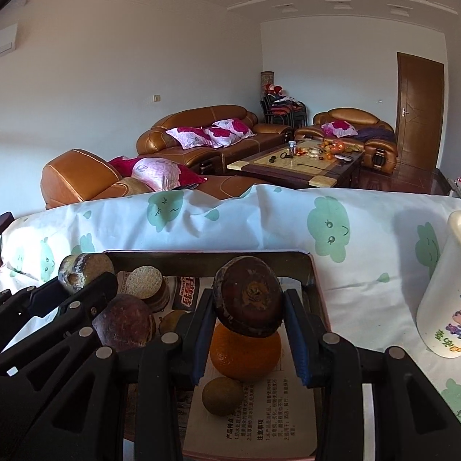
Determine whether the dark brown round fruit at (x=246, y=286) is narrower than 1.6 cm. Write 1 for yes and 0 for no. 0
